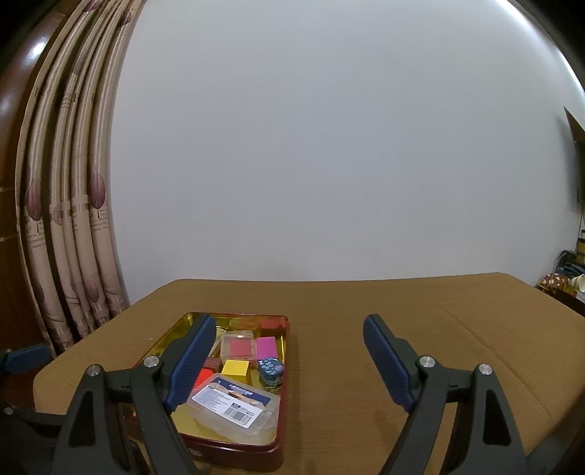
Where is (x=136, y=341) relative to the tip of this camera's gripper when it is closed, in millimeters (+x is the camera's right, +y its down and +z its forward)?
(-310, 145, 222)

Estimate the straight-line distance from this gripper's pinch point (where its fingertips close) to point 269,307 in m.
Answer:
0.387

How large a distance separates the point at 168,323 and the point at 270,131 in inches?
22.09

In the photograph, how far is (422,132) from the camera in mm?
526

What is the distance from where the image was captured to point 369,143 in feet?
1.826

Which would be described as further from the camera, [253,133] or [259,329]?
[253,133]

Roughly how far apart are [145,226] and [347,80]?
0.820 meters

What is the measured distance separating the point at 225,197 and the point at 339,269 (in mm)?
404

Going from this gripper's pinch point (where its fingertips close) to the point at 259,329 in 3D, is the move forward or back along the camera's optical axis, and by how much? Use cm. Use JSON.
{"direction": "forward", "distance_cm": 25.7}

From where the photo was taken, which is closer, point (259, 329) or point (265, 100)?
point (259, 329)

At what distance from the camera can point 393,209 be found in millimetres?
608

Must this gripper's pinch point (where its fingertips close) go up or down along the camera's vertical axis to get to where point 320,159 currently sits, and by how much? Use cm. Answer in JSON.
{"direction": "up", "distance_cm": 29.1}

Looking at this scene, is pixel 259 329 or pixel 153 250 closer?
pixel 259 329

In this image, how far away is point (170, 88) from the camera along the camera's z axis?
532 mm

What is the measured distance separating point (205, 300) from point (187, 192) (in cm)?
34.3

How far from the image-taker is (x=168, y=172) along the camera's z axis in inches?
24.59

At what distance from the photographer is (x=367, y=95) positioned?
51.2 centimetres

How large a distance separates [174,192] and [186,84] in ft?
1.231

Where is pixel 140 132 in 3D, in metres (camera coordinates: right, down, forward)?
(-0.527, -0.422, 0.584)

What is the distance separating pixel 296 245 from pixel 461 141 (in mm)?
661

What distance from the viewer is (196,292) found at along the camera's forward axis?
0.590 metres

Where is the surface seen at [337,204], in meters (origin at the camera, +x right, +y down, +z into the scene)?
(0.134, -0.133, 0.618)

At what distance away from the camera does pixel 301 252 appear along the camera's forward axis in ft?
2.186

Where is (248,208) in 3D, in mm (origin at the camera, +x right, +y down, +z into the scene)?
(-120, -126, 640)

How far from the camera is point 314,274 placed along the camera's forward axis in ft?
2.228
